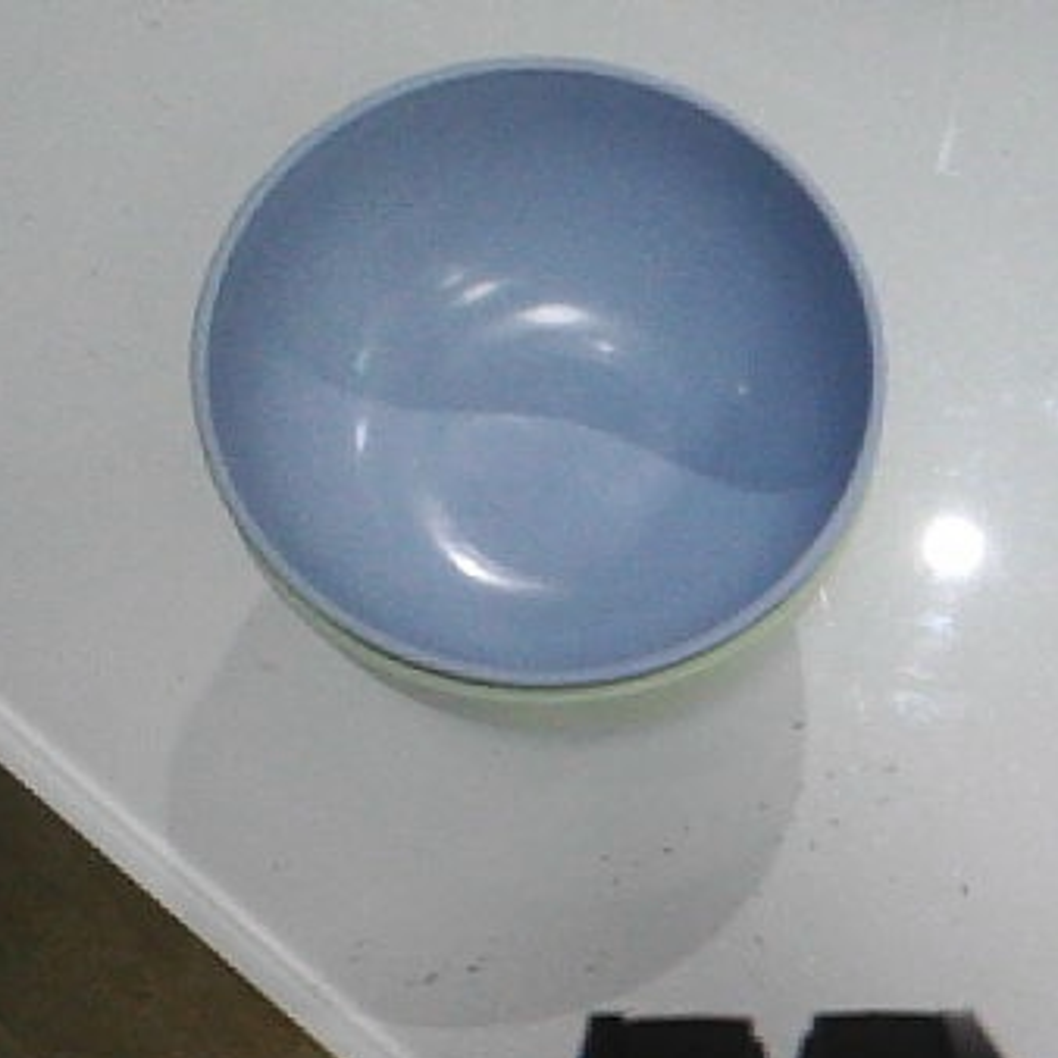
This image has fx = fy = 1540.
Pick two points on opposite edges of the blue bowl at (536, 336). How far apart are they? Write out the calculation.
Physical size ≈ 13.4 cm
Opposite edges: (195, 375), (874, 375)
Size in pixels = 874 - 195 = 679 px
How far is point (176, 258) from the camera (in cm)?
40.6
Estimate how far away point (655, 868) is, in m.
0.340
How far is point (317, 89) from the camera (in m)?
0.434
